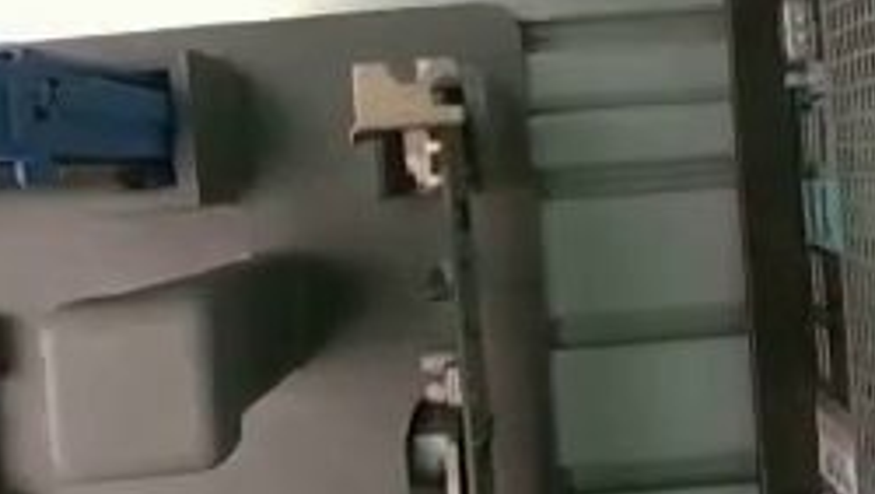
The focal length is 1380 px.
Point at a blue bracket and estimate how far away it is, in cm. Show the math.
Location: (33, 113)
Opposite edges: (40, 54), (40, 183)
Size in pixels = 183 - 54 = 129 px
Actual size ≈ 2.3 cm
Depth = focal length × actual size / size in pixels = 1380 × 2.3 / 129 = 24.6 cm
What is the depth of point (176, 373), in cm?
22.3
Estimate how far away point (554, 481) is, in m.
0.37
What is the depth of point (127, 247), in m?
0.36
